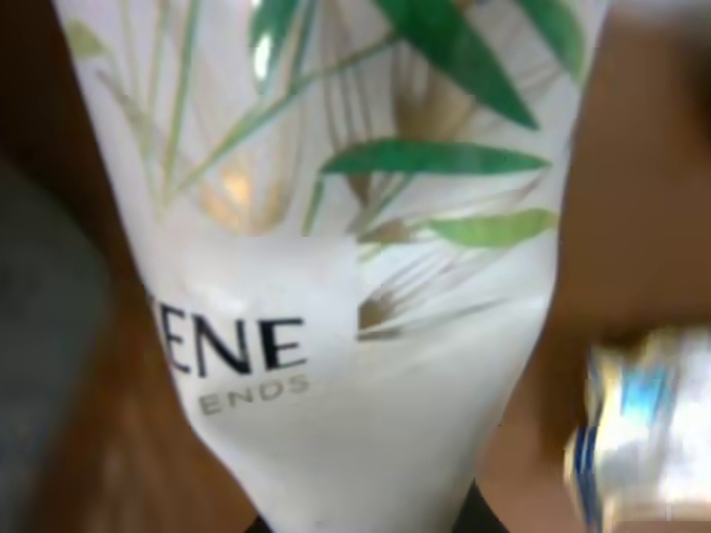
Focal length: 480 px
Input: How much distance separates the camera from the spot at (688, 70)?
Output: The spot at (688, 70) sits 45.7 cm from the camera.
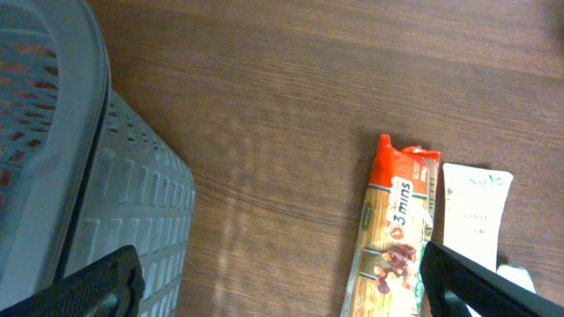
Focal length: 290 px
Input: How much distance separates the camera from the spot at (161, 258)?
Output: The spot at (161, 258) sits 25.4 cm from the camera.
